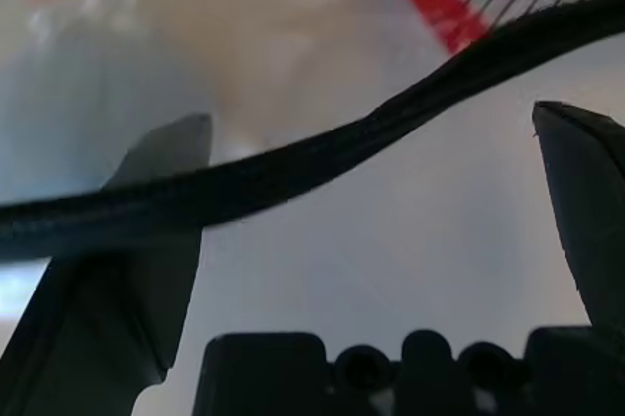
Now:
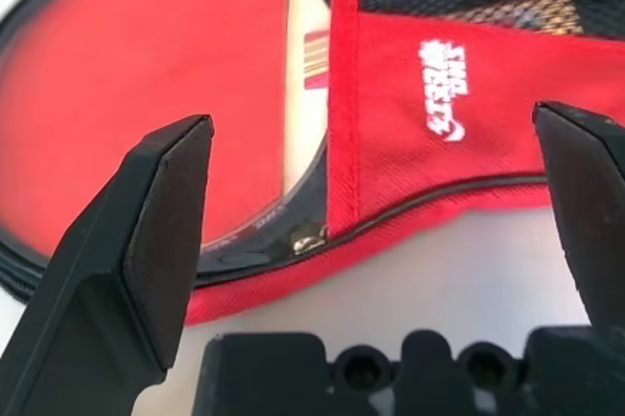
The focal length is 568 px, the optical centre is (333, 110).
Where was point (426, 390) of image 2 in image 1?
on the gripper
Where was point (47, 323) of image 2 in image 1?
on the gripper
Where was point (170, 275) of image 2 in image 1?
on the gripper
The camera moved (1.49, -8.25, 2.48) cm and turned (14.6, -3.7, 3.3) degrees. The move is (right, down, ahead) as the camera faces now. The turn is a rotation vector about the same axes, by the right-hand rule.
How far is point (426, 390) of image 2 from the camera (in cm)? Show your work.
Same point in image 1: it moves with the camera, so can't triangulate
Depth by eye ≈ 5.9 cm
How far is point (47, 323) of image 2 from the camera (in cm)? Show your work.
Same point in image 1: it moves with the camera, so can't triangulate
Depth by eye ≈ 7.0 cm
